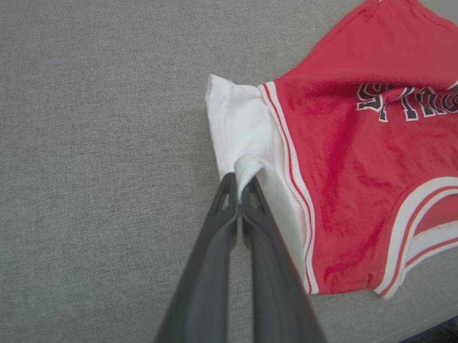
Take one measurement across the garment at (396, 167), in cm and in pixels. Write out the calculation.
Actual span ≈ 23.4 cm
Endpoints: (330, 31), (438, 252)
Span in pixels = √((438 - 330)² + (252 - 31)²) = 246 px
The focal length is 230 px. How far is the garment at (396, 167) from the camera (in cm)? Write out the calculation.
Depth = focal length × actual span / span in pixels = 230 × 23.4 / 246 = 21.9 cm
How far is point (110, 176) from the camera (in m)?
0.171
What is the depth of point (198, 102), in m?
0.200
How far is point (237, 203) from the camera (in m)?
0.085
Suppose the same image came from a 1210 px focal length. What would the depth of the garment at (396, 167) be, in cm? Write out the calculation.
Depth = focal length × actual span / span in pixels = 1210 × 23.4 / 246 = 115.1 cm
